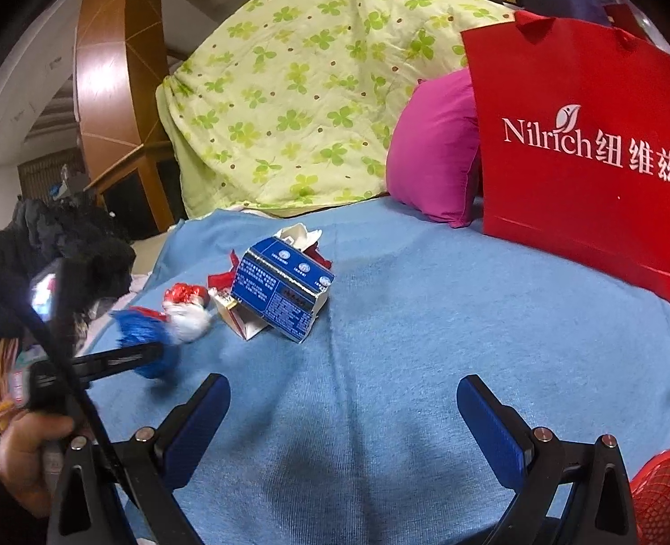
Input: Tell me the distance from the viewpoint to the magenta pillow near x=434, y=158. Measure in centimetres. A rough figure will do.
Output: 45
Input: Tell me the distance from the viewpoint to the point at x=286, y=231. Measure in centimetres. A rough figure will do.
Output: 30
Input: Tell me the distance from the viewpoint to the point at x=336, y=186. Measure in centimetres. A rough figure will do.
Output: 90
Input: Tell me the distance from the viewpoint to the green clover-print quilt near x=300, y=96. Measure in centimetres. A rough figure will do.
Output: 92
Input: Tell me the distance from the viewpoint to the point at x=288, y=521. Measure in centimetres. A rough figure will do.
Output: 11
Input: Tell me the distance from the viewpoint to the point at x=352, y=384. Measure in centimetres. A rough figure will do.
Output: 21
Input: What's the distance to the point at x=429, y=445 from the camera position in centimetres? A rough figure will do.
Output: 15
